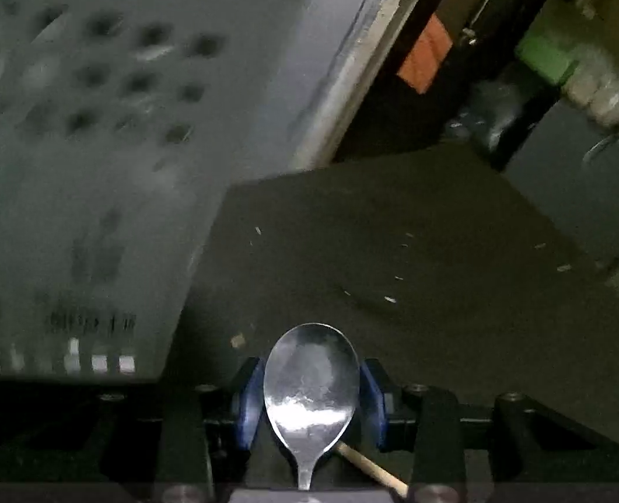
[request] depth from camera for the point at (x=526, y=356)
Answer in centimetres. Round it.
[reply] 26 cm
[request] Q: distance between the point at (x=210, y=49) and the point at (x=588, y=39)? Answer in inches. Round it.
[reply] 84 in
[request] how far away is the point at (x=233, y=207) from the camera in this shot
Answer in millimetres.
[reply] 243 mm
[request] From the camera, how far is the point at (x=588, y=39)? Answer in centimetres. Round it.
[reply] 149 cm
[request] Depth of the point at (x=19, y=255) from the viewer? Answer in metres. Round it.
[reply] 0.09 m
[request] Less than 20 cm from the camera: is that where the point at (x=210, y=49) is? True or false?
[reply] true
